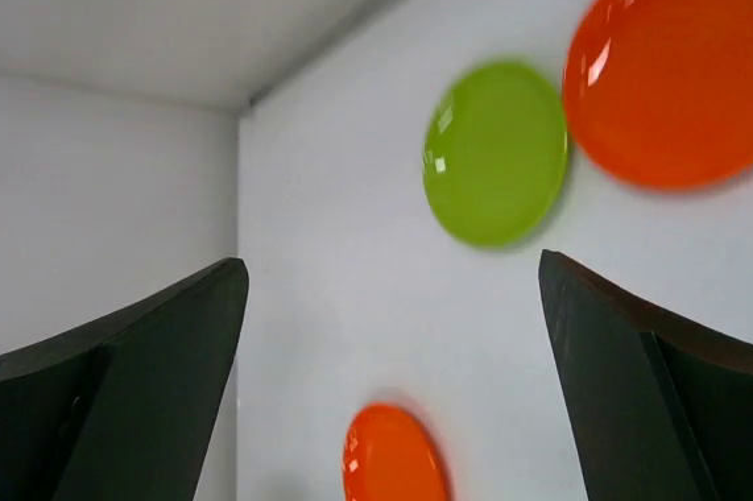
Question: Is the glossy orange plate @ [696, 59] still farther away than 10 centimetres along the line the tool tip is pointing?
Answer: Yes

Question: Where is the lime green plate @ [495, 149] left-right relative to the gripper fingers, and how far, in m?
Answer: right 0.075

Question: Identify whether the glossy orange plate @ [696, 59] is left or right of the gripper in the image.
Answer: right

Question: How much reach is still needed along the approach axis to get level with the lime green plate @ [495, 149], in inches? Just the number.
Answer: 8.8

